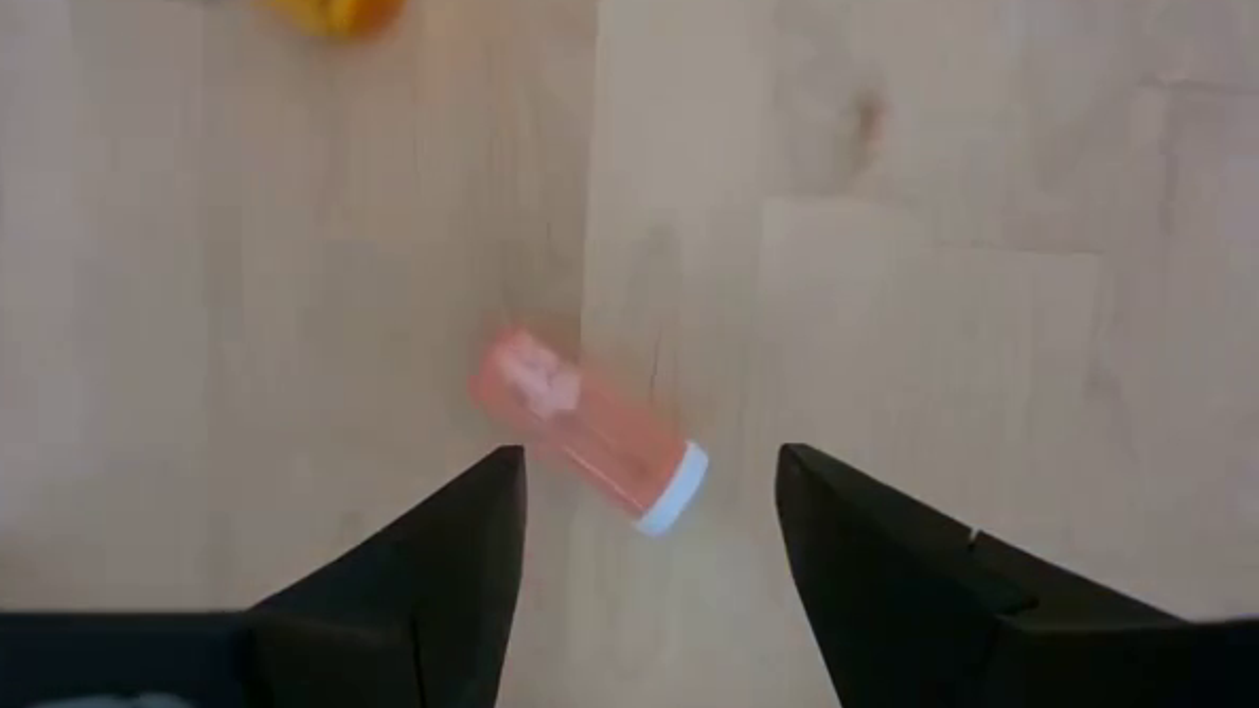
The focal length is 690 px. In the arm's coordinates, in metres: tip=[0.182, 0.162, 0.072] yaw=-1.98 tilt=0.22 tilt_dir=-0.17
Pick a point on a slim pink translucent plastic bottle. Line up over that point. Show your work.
Slim pink translucent plastic bottle: at (554, 401)
Spot straight below the gripper: (639, 379)
Error right in the picture: about -0.023 m
Error up in the picture: about -0.005 m
Picture right, in the arm's axes = (cos(yaw), sin(yaw)) = (cos(-1.98), sin(-1.98)) = (-0.398, -0.917)
Picture up, in the arm's axes = (-sin(yaw), cos(yaw)) = (0.917, -0.398)
Move = error right * picture right + error up * picture up = -0.023 * (-0.398, -0.917) + (-0.005) * (0.917, -0.398) = (0.005, 0.023) m
New position = tip + move = (0.182, 0.162) + (0.005, 0.023) = (0.187, 0.185) m
Distance to move = sqrt(0.005^2 + 0.023^2) = 0.024 m
Already lined up (within 0.02 m)? 0.024 >= 0.02, so no
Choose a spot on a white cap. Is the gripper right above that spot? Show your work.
White cap: at (668, 507)
Spot straight below the gripper: (639, 379)
Error right in the picture: about 0.007 m
Error up in the picture: about -0.030 m
Picture right, in the arm's axes = (cos(yaw), sin(yaw)) = (cos(-1.98), sin(-1.98)) = (-0.398, -0.917)
Picture up, in the arm's axes = (-sin(yaw), cos(yaw)) = (0.917, -0.398)
Move = error right * picture right + error up * picture up = 0.007 * (-0.398, -0.917) + (-0.030) * (0.917, -0.398) = (-0.030, 0.006) m
New position = tip + move = (0.182, 0.162) + (-0.030, 0.006) = (0.152, 0.168) m
Distance to move = sqrt((-0.030)^2 + 0.006^2) = 0.031 m
Lined up (within 0.02 m)? 0.031 >= 0.02, so no
